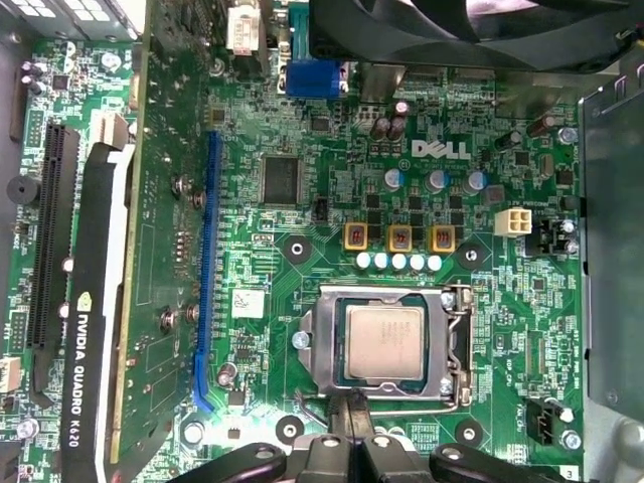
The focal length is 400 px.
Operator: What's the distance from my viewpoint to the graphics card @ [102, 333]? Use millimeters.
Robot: 95 mm.
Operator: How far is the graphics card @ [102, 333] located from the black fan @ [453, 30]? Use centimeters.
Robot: 12.8 cm.
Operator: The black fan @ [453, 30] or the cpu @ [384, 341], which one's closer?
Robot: The black fan.
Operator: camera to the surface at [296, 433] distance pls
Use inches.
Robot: 6.4 in.
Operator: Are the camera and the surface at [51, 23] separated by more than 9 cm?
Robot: Yes.
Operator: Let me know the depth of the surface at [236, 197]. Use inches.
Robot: 6.7 in.
